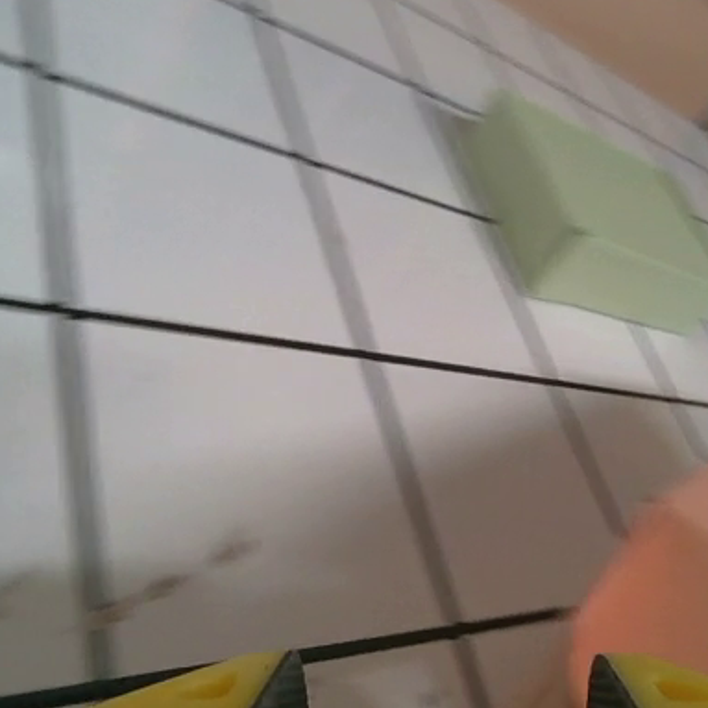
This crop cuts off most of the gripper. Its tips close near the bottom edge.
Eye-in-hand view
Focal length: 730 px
Distance from the fingertips to the pale green box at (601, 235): 28.7 centimeters.
